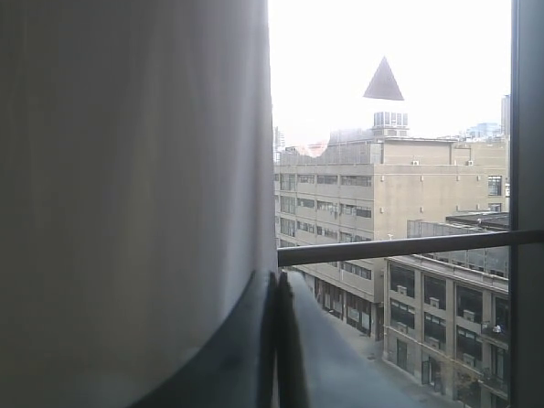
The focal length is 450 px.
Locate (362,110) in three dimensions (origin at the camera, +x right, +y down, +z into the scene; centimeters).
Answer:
(22.6, -23.4, 111.3)

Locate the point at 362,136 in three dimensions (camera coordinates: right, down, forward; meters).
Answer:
(0.229, -0.170, 1.128)

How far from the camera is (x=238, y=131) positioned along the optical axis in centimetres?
75.0

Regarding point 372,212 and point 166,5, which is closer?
point 166,5

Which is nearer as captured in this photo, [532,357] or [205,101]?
[205,101]

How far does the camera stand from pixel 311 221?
109.1cm

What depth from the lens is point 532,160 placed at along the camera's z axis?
3.940ft

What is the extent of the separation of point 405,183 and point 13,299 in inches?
36.84

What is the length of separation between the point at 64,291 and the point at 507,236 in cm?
107.9

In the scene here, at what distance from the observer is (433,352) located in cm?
136.9

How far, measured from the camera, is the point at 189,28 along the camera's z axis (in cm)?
70.6

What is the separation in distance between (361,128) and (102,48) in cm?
66.4

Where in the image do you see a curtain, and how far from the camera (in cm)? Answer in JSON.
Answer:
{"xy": [122, 163], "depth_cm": 68.8}

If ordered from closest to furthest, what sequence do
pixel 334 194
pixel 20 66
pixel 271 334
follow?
pixel 271 334 → pixel 20 66 → pixel 334 194

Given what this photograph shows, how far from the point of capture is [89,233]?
67.7cm

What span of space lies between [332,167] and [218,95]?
1.474 ft

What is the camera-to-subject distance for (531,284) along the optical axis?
125.1 centimetres

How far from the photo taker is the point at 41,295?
2.159 feet
